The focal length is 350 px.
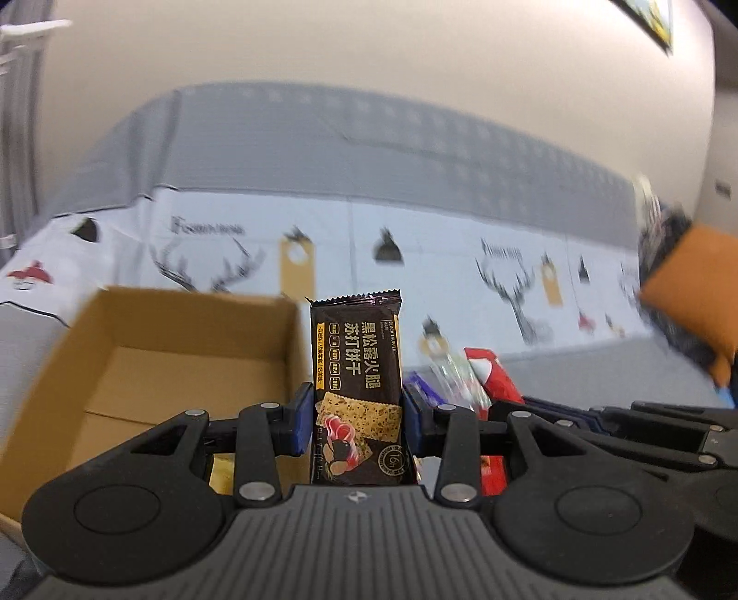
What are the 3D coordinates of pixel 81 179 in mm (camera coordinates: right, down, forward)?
(-568, -265, 483)

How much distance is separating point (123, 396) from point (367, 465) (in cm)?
38.5

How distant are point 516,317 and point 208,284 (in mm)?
608

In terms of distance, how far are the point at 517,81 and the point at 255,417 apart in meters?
1.053

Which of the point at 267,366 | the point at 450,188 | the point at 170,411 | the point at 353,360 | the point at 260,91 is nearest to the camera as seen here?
the point at 353,360

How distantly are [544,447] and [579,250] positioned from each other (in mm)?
965

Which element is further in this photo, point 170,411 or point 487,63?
point 487,63

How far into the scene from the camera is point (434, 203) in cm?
68.6

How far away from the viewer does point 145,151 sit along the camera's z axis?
1.690 ft

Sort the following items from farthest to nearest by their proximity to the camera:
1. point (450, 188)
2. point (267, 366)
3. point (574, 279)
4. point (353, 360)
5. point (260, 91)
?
1. point (574, 279)
2. point (450, 188)
3. point (260, 91)
4. point (267, 366)
5. point (353, 360)

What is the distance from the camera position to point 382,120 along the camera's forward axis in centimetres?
65.3

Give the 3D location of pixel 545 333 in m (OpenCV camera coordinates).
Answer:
(0.412, 0.052, 0.694)

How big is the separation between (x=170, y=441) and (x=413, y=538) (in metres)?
0.066

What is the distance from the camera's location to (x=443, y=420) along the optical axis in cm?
10.4

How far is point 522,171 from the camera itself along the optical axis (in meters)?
0.758

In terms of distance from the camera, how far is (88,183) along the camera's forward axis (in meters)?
0.487

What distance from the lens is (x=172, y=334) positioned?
0.424 m

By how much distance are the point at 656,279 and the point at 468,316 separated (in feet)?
2.637

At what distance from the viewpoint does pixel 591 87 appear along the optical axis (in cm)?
76.5

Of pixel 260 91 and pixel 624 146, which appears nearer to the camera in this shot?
pixel 260 91

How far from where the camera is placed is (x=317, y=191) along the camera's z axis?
606mm

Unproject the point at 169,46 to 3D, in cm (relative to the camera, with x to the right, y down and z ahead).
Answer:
(-47.5, -65.0, 55.8)

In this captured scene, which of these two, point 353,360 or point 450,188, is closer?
point 353,360
